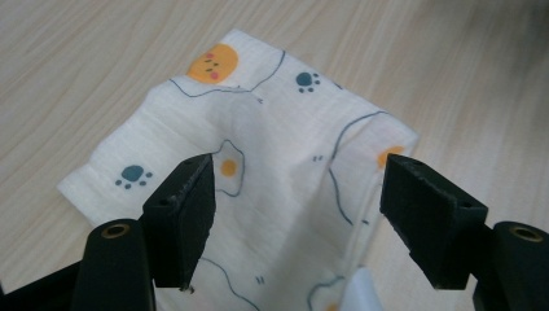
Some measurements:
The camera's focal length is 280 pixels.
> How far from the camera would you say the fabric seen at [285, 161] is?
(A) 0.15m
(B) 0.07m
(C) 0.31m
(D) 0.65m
A
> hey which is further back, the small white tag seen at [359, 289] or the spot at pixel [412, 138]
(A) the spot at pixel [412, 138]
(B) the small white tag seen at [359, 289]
A
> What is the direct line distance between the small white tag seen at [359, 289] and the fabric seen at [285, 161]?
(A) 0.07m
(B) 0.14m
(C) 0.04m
A
